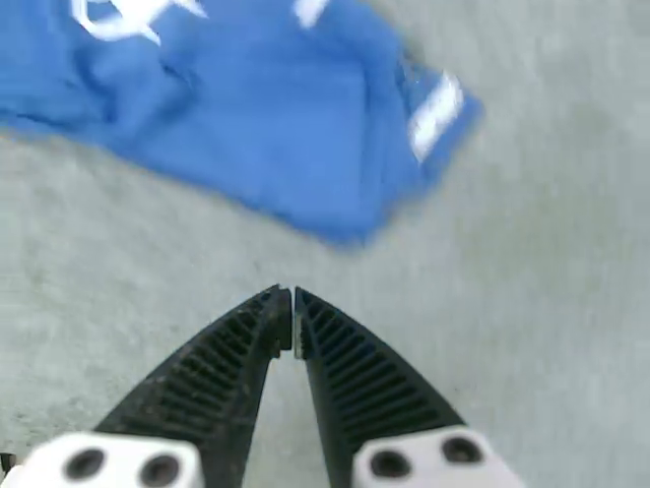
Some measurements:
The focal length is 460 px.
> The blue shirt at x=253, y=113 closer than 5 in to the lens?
No.
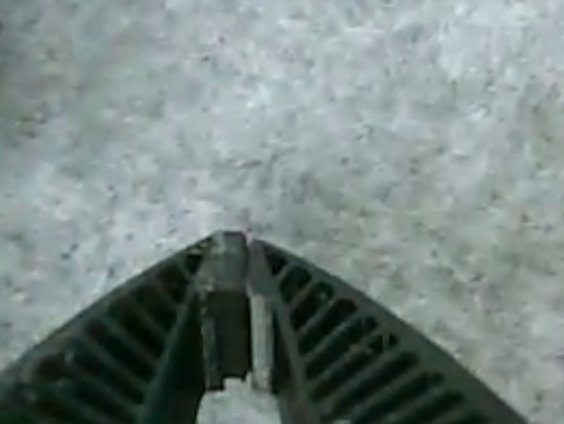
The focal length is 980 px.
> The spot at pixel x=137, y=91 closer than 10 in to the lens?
Yes.
